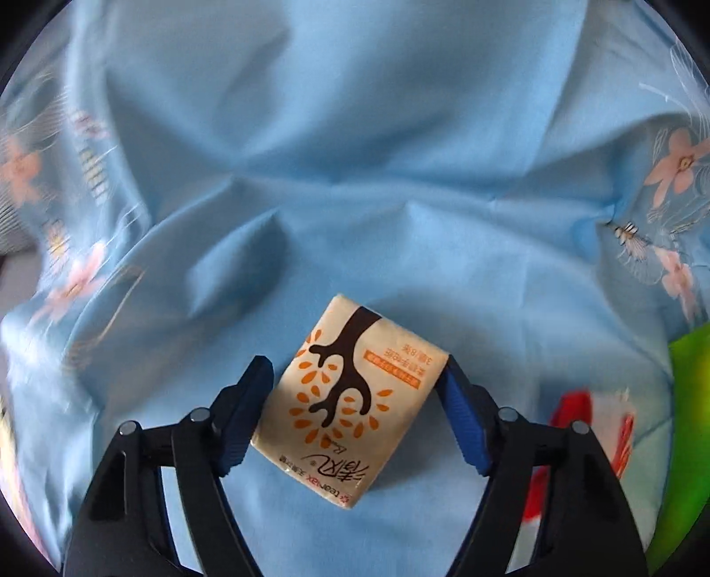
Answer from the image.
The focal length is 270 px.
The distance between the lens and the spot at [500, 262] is 12.7 centimetres.
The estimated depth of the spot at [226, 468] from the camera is 6.4 centimetres.
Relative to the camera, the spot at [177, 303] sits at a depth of 12.9 centimetres.
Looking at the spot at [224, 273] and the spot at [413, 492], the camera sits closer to the spot at [413, 492].
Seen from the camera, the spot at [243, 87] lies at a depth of 10.2 centimetres.
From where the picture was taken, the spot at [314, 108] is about 11.1 centimetres away.
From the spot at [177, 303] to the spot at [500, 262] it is 17.6 centimetres.
